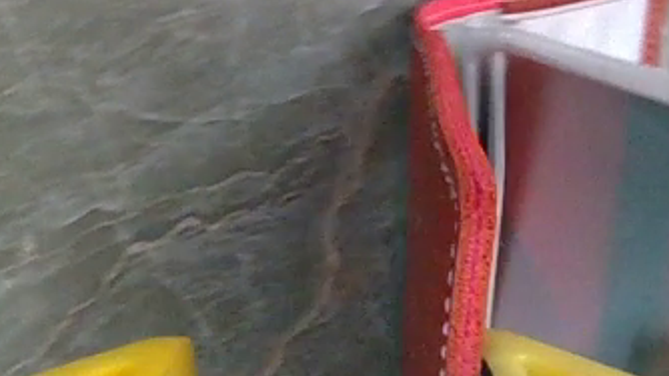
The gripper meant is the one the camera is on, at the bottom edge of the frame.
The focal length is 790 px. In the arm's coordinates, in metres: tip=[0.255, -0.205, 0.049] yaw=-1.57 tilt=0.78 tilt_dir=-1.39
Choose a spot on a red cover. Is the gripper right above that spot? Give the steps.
Red cover: at (449, 371)
Going straight down, the gripper lands at: (155, 257)
Error right in the image ~ 0.007 m
Error up in the image ~ 0.004 m
Image right, in the arm's axes = (cos(yaw), sin(yaw)) = (cos(-1.57), sin(-1.57)) = (0.001, -1.000)
Image up, in the arm's axes = (-sin(yaw), cos(yaw)) = (1.000, 0.001)
Move = error right * image right + error up * image up = 0.007 * (0.001, -1.000) + 0.004 * (1.000, 0.001) = (0.004, -0.007) m
Target = tip + move = (0.255, -0.205) + (0.004, -0.007) = (0.259, -0.212) m
Length of the move = sqrt(0.004**2 + (-0.007)**2) = 0.008 m
Lined up (within 0.02 m)? 0.008 < 0.02, so yes
